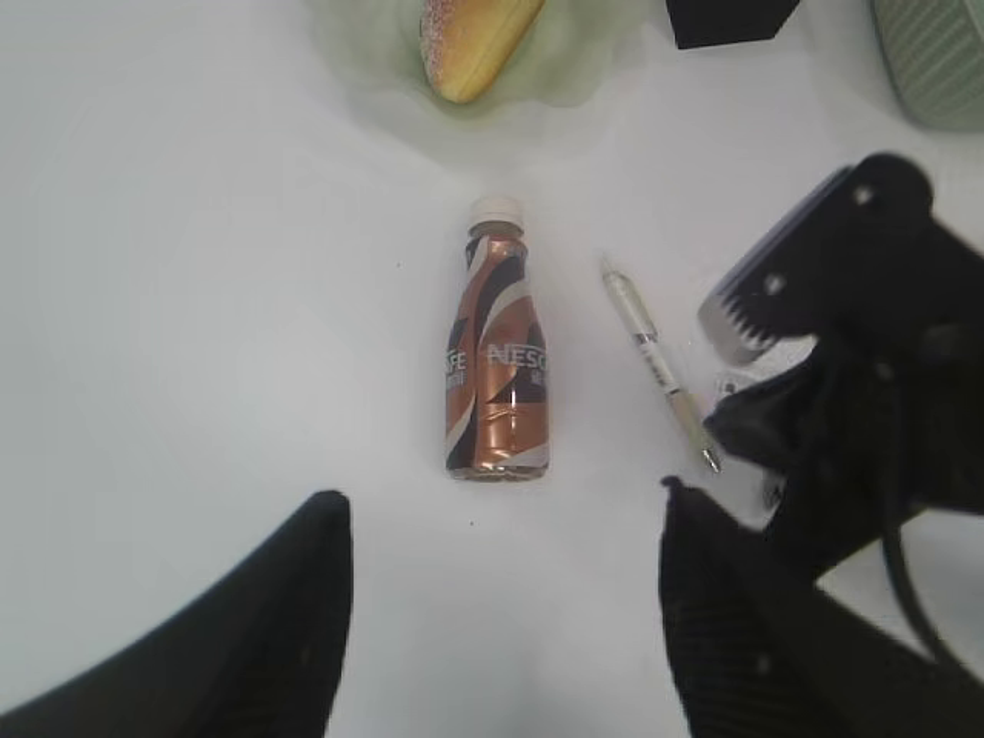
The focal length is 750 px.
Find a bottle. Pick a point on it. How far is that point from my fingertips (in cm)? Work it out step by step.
Where the fingertips would meet: at (508, 544), depth ≈ 12.0 cm
Bottle: at (497, 438), depth ≈ 39.4 cm
Ahead = object depth - fingertip depth = 39.4 - 12.0 = 27.4 cm
Right of the fingertips ≈ 0.0 cm
Down from the fingertips ≈ 1.7 cm
Straight-line distance = sqrt(ahead^2 + right^2 + down^2) = sqrt(27.4^2 + 0.0^2 + 1.7^2) = 27.5 cm
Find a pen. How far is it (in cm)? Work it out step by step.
Pixel: (626, 300)
Edge pixels: (604, 260), (720, 471)
Span in pixels = sqrt((720 - 604)^2 + (471 - 260)^2) = 241 px
Real span ≈ 14.8 cm
Depth = focal length * real span / span in pixels = 750 * 14.8 / 241 = 46.1 cm
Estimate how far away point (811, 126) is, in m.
0.519
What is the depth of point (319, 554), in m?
0.099
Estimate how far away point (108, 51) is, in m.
0.478
